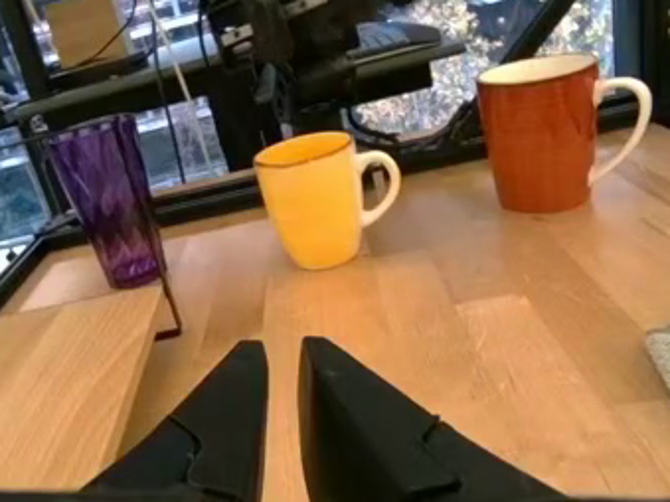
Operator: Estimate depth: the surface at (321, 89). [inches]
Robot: 26.8 in.
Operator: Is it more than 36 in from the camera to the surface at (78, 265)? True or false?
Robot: False.
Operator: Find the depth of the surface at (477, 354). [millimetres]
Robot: 403 mm.
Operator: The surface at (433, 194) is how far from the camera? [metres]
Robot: 0.668 m.
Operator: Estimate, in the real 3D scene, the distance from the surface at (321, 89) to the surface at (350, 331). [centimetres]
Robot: 32.1 cm.
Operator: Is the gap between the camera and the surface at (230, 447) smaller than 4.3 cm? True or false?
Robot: False.
